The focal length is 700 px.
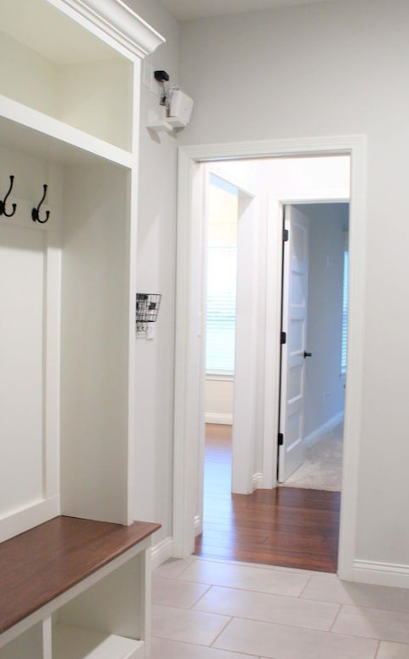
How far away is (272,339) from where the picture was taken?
5.07 m

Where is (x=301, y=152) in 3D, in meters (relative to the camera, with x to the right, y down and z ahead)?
(0.48, -0.88, 3.51)

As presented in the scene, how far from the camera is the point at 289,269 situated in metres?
5.17

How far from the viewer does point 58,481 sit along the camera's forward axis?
2.66m

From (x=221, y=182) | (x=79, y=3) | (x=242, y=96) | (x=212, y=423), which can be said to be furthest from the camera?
(x=212, y=423)

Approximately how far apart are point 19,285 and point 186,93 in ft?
5.77

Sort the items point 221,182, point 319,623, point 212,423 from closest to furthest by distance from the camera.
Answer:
point 319,623 < point 221,182 < point 212,423

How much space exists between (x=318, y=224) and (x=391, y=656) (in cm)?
472

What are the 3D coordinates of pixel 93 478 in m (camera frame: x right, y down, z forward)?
(-0.42, 0.56, 2.62)

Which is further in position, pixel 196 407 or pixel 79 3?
pixel 196 407

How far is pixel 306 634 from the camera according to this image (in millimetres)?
2794

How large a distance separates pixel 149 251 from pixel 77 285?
84 cm

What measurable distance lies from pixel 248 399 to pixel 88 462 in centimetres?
239

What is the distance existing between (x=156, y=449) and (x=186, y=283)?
2.90 ft

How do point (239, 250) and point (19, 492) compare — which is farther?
point (239, 250)

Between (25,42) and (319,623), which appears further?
(319,623)

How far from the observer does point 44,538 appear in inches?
94.9

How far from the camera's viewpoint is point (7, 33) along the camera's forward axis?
7.69 ft

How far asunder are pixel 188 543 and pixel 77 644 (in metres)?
1.25

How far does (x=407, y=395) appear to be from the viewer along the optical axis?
10.9 feet

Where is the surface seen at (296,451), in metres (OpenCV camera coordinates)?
(0.75, 1.00, 5.65)

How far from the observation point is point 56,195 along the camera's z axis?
8.64 feet

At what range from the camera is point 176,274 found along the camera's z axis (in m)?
3.72
